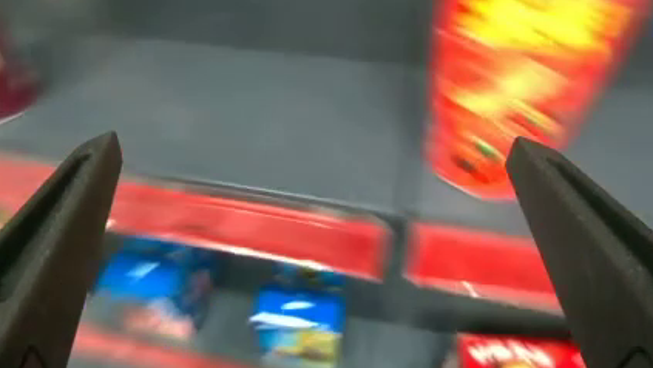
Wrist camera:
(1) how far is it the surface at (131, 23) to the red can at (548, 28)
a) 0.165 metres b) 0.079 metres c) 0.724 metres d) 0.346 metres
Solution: d
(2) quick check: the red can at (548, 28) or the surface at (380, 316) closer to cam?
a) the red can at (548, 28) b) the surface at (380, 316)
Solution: a
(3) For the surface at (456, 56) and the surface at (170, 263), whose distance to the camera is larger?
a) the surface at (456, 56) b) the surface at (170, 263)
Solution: b
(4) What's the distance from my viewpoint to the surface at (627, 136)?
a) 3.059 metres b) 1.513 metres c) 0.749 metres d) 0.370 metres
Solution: d
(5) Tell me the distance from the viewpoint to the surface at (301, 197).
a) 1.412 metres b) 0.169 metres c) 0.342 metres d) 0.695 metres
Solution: c
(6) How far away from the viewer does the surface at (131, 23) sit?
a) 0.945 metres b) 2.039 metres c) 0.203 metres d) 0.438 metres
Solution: d
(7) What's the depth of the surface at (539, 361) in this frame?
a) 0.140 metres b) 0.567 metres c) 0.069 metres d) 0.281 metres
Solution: b
